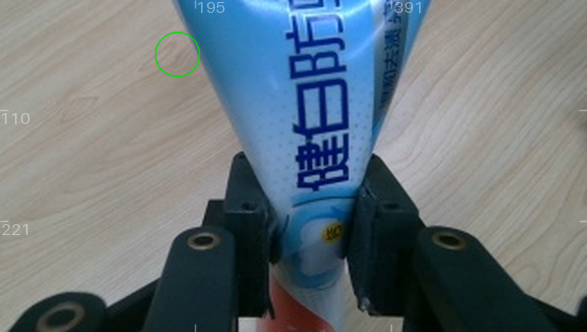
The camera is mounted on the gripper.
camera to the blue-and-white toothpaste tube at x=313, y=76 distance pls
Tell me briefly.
Around 72mm.
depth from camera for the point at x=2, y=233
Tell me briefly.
Approximately 246mm.
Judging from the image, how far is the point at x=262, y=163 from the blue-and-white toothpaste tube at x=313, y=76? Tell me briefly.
~20mm
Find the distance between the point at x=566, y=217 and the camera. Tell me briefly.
Roughly 247mm from the viewpoint.
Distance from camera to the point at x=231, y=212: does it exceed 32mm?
Yes
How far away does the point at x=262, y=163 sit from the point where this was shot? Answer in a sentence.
I'd estimate 80mm.
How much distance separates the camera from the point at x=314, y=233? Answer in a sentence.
That's 88mm.
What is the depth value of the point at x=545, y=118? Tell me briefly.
272mm or so.
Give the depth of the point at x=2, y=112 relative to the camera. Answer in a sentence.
I'd estimate 281mm.
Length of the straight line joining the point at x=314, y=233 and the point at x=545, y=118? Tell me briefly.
About 250mm, straight-line.
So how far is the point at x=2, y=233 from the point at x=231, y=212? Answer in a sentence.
That's roughly 251mm.
